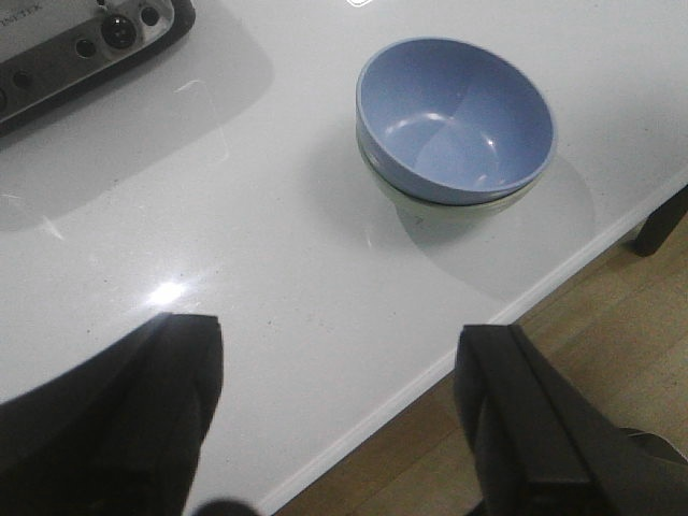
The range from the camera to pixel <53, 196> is 42.4cm.
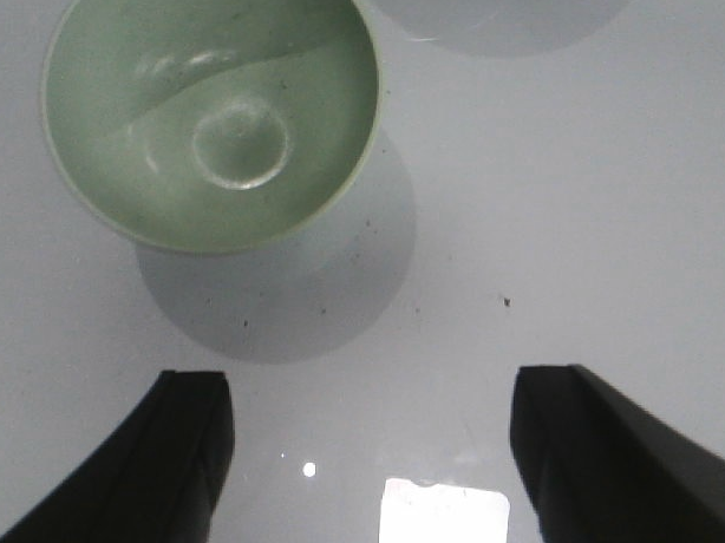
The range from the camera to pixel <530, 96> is 30.3cm.
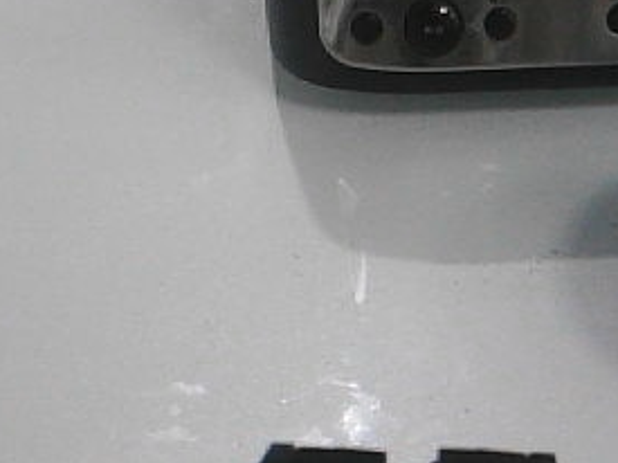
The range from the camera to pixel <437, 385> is 41.4cm.
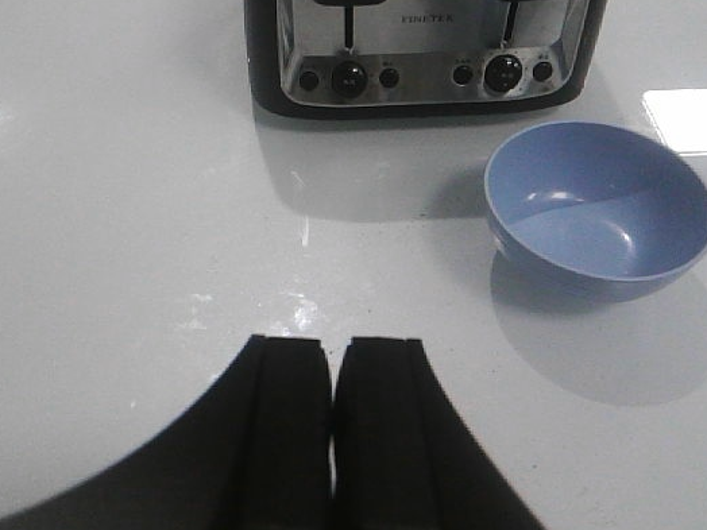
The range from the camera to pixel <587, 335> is 40.4cm.
